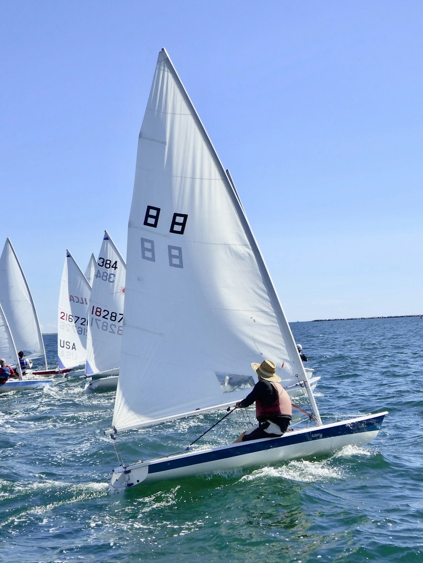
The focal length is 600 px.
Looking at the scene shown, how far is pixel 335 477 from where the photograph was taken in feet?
34.8

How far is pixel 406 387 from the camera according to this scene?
2171 centimetres

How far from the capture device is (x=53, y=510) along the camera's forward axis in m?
9.97

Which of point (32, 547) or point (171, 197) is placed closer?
point (32, 547)

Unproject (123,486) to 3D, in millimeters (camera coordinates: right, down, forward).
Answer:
(-1549, 3621, 10624)

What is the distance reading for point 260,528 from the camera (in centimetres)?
868

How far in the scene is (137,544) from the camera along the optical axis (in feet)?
27.5

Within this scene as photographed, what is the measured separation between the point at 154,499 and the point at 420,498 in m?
4.34

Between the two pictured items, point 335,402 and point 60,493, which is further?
point 335,402

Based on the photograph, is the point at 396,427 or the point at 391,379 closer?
the point at 396,427

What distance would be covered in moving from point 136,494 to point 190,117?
6706 mm

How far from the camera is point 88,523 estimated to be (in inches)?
367

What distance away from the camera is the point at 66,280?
3149 centimetres

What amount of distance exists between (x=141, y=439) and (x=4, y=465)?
11.8ft

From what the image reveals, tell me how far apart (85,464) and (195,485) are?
11.6 ft

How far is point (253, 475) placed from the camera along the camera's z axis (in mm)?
10800

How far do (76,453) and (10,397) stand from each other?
1237cm

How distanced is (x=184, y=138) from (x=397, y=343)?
1788 inches

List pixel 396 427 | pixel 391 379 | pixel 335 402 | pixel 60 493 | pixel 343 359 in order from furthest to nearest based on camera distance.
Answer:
pixel 343 359
pixel 391 379
pixel 335 402
pixel 396 427
pixel 60 493

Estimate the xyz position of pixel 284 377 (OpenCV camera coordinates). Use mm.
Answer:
(1356, 1790, 11231)

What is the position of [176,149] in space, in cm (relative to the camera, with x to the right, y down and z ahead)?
(-63, -237, 1076)

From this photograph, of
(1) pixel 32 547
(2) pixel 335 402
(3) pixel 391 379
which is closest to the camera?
(1) pixel 32 547

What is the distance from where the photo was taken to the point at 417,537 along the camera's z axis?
8.05 metres
